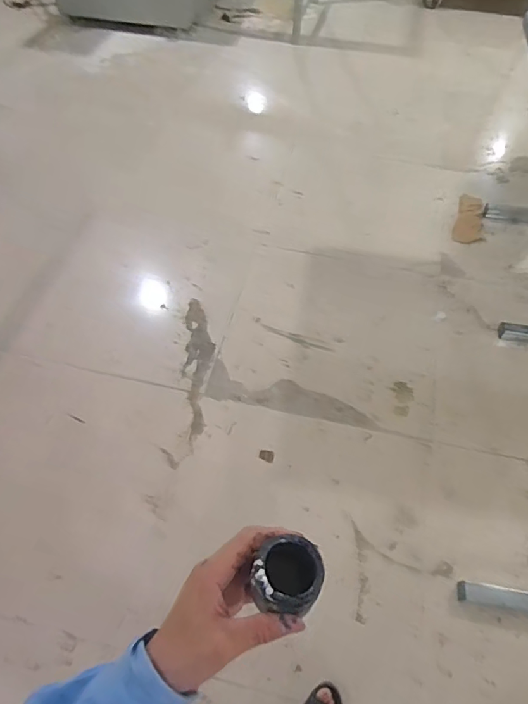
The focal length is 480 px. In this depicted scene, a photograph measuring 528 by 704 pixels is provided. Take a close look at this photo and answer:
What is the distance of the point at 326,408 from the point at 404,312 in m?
0.579

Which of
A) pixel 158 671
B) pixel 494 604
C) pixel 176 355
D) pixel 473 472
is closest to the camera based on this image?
pixel 158 671

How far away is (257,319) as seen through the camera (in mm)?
1932

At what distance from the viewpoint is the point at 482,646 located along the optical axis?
1323 millimetres

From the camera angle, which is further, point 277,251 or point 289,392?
point 277,251

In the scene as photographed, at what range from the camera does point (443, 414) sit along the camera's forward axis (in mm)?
1747

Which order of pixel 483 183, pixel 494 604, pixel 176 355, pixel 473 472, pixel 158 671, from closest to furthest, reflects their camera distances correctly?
pixel 158 671
pixel 494 604
pixel 473 472
pixel 176 355
pixel 483 183

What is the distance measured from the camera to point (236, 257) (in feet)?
7.063

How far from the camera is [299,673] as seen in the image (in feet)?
4.134

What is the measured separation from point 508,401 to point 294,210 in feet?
4.161

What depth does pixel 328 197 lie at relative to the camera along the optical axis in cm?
234.8

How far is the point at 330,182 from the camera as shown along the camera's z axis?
2410 mm

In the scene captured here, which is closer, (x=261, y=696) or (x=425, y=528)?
(x=261, y=696)

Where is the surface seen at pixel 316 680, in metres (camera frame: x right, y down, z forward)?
(0.137, 0.851, 1.257)

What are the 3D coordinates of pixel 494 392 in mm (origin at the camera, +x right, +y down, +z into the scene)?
(887, 157, 1864)

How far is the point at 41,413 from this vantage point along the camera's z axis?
5.834ft

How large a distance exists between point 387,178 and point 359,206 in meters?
0.213

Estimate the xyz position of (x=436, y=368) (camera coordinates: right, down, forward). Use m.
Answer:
(0.665, 0.065, 1.870)

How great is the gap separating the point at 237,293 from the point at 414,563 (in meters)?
1.169

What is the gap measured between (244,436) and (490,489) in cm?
82.4

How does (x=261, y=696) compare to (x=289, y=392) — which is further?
(x=289, y=392)

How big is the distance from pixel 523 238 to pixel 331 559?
170.9cm

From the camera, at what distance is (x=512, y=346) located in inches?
74.04
